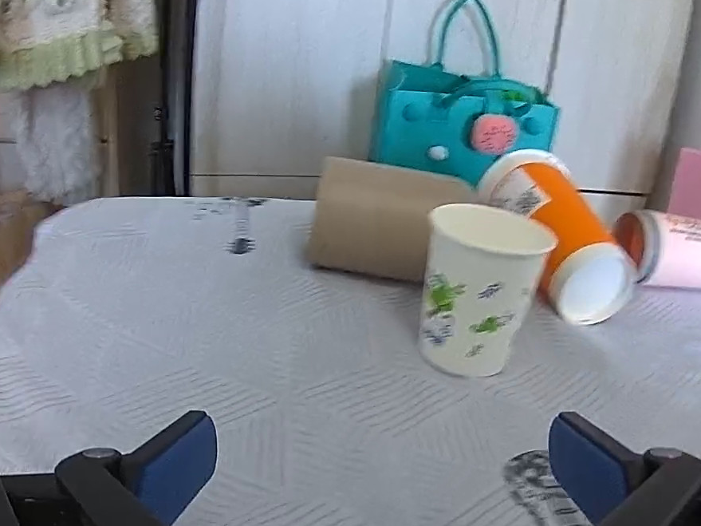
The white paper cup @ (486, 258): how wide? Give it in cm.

The span of the white paper cup @ (486, 258) from edge to edge is 5.7 cm.

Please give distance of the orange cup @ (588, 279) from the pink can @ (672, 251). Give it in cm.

The Euclidean distance from the orange cup @ (588, 279) to the pink can @ (672, 251) measures 11.4 cm.

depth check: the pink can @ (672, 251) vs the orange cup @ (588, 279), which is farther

In terms of distance to the camera, between the pink can @ (672, 251) and the orange cup @ (588, 279) the larger belongs to the pink can.

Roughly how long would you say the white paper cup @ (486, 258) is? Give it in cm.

In the real world, the longest dimension of the white paper cup @ (486, 258) is about 9.5 cm.

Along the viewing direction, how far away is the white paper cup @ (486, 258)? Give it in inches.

The camera is separated from the white paper cup @ (486, 258) by 11.2 in.

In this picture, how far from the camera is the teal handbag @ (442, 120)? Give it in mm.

From the lens, the teal handbag @ (442, 120) is about 903 mm away.

